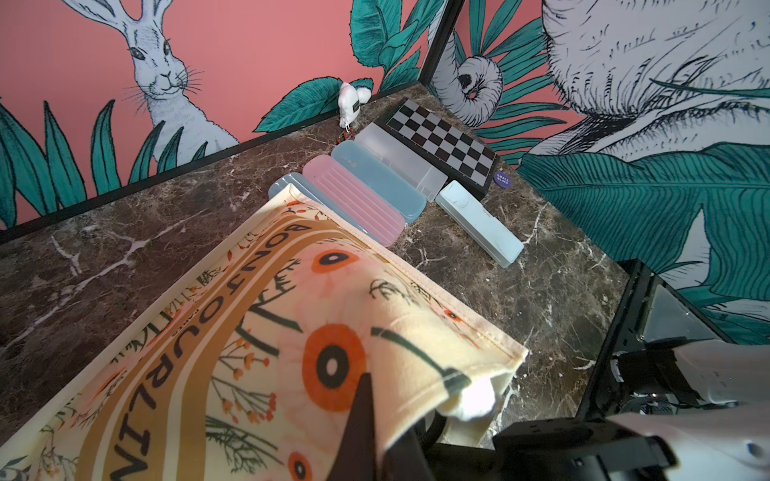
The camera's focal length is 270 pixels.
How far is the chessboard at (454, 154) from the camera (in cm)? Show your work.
True size: about 28.1 cm
Edge pixels: (389, 113), (492, 178)
Size in the image = sqrt((492 - 389)^2 + (178 - 113)^2) = 122 px
Distance = focal length * true size / size in the image = 270 * 28.1 / 122 = 62.2 cm
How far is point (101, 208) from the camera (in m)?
0.404
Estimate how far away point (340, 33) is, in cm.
54.3
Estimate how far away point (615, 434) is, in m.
0.158
